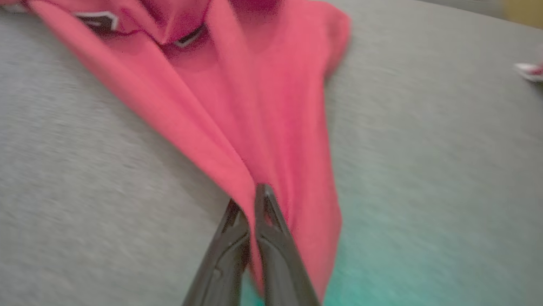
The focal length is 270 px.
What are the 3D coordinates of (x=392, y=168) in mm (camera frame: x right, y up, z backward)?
(56, -8, -129)

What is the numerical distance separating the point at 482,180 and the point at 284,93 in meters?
0.10

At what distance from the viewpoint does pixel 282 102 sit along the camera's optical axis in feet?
0.45

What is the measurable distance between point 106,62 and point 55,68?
5.1cm

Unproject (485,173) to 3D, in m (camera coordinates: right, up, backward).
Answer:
(0.103, -0.010, -0.134)

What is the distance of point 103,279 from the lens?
90 mm

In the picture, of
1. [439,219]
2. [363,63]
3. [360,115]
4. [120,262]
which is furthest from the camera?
[363,63]

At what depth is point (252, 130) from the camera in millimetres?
118

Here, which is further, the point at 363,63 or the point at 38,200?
the point at 363,63

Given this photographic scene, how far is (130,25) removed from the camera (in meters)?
0.15

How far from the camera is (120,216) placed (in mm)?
102

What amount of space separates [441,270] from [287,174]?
69mm

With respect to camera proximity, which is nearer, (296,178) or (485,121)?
(296,178)

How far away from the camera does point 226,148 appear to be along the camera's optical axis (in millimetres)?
112

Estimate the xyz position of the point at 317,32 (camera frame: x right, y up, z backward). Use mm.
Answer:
(26, 67, -157)

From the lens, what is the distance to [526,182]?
0.13m

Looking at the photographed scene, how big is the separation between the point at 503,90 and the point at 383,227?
0.14m

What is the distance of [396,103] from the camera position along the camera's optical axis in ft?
0.52

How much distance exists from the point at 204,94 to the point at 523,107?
189 mm

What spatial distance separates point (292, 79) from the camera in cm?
14.2

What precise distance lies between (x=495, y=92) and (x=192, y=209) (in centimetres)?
19.5

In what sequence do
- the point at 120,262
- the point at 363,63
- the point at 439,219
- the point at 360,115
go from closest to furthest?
the point at 120,262, the point at 439,219, the point at 360,115, the point at 363,63

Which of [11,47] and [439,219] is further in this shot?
[11,47]
